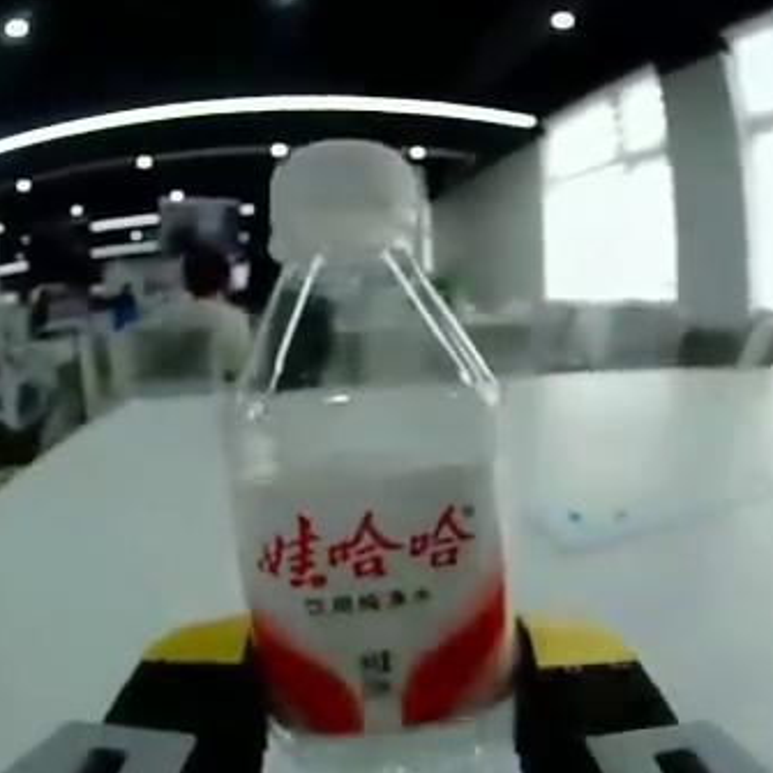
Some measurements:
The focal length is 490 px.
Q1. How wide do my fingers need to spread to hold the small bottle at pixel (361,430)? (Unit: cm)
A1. 4.6 centimetres or so.

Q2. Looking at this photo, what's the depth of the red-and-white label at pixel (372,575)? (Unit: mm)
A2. I'd estimate 75 millimetres.

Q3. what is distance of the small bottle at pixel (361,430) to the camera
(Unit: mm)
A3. Close to 79 millimetres.

